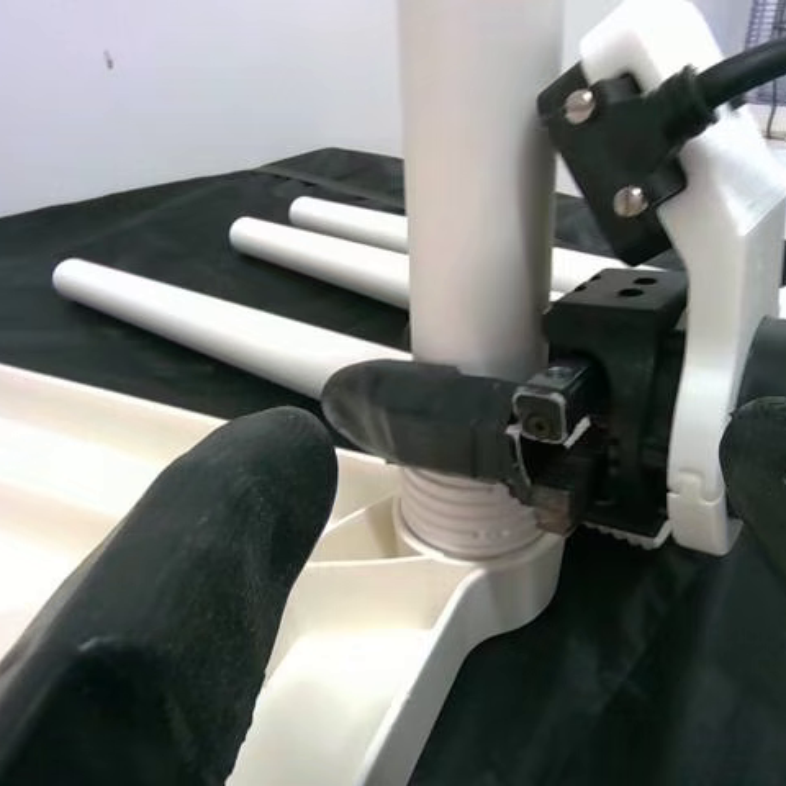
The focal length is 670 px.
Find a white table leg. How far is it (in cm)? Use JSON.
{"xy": [475, 182], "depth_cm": 15.7}
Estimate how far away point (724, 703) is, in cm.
21.2
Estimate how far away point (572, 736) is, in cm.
20.3
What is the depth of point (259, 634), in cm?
7.2
